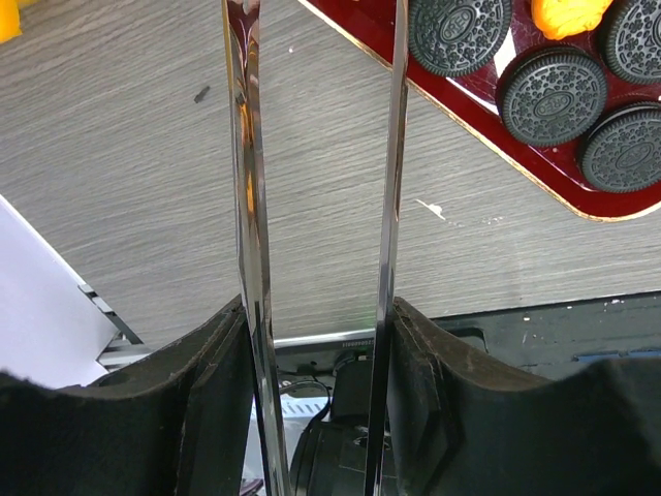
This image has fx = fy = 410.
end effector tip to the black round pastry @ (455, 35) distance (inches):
5.2
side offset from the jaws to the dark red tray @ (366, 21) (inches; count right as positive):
+0.8
